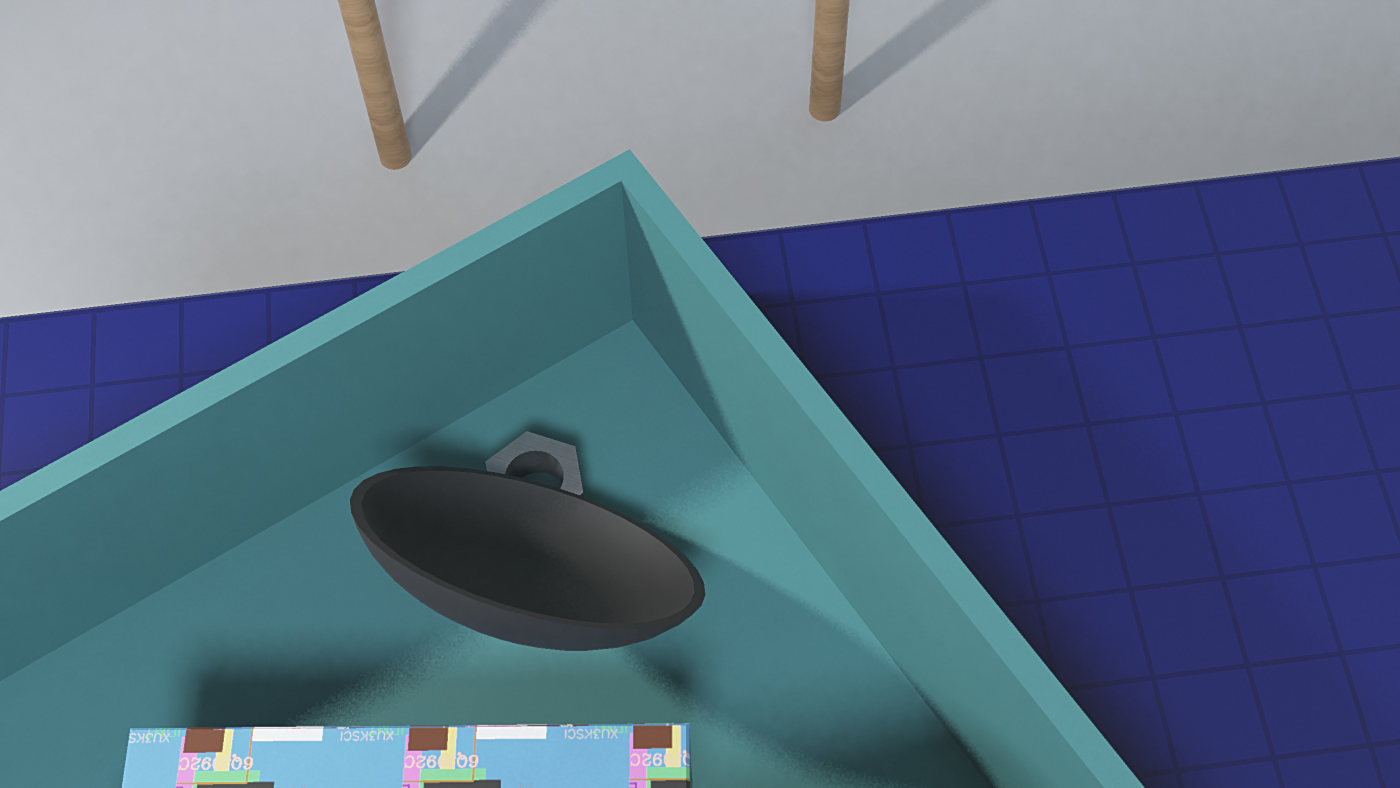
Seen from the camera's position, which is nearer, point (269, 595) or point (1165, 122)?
point (269, 595)

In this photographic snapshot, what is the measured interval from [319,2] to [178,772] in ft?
4.61

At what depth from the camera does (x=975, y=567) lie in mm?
545

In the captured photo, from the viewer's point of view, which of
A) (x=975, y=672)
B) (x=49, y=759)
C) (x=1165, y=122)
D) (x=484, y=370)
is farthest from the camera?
(x=1165, y=122)

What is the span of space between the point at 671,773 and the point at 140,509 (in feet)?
0.52

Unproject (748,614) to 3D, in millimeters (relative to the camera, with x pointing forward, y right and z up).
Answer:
(536, 13, -61)

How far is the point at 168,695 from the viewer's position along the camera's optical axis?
0.53 meters

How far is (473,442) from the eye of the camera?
563 mm

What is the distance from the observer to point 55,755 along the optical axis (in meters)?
0.52

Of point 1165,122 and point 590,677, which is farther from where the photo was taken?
point 1165,122

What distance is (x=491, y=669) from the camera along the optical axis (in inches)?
20.81

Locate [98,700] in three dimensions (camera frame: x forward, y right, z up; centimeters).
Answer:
(52.6, -16.4, -8.3)

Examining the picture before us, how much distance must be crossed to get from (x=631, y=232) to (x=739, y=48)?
48.71 inches

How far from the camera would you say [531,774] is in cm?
46.1

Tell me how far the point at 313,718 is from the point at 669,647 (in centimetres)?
9.8

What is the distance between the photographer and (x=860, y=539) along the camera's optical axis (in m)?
0.50

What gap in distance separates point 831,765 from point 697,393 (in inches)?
4.56

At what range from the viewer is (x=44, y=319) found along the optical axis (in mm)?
589

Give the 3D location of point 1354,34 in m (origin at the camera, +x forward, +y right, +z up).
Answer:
(1.742, 0.591, 0.325)

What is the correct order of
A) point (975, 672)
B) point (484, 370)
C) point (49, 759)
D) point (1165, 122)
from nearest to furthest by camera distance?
point (975, 672) → point (49, 759) → point (484, 370) → point (1165, 122)

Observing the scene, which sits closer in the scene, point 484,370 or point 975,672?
point 975,672

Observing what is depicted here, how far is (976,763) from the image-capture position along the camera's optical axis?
1.676ft

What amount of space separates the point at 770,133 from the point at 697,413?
3.791 ft
